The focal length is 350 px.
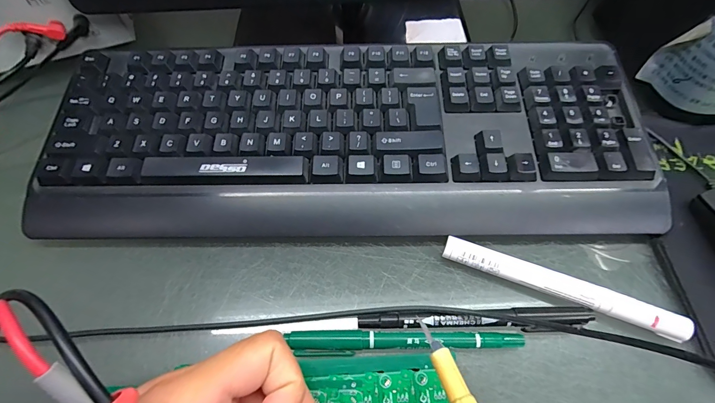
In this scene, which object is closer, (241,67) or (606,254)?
(606,254)

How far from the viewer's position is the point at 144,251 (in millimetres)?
244

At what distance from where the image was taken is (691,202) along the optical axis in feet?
0.811

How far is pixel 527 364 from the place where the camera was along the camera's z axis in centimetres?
20.4

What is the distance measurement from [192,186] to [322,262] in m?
0.105

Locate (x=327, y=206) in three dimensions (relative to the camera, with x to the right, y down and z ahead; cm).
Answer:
(-2.0, 0.4, 23.8)

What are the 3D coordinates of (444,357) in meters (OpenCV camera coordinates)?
(0.037, 0.066, 0.148)

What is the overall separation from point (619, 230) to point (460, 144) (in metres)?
0.118

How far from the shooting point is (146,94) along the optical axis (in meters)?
0.269

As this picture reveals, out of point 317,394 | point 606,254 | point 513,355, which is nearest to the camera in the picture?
point 317,394

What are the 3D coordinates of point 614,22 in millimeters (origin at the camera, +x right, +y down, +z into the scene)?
(240, -167, 324)

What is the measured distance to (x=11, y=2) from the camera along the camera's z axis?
11.38 inches

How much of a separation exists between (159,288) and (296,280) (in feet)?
0.299

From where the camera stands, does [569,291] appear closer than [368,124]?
Yes

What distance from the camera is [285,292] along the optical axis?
0.746 feet

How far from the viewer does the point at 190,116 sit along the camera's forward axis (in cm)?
25.8

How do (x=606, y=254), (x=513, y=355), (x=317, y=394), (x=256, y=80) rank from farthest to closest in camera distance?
1. (x=256, y=80)
2. (x=606, y=254)
3. (x=513, y=355)
4. (x=317, y=394)

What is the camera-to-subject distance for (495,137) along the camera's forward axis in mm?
244

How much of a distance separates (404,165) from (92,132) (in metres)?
0.231

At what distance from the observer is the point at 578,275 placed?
0.751 ft

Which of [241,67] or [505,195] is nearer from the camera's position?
[505,195]

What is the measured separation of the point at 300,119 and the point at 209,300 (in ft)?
0.455

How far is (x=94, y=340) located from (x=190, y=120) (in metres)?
0.156
